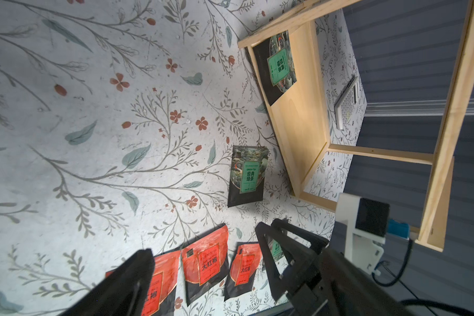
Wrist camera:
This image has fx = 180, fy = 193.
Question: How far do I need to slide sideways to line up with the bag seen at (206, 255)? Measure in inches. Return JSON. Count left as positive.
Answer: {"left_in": 1.6}

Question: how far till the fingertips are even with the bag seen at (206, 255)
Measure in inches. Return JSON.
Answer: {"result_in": 4.2}

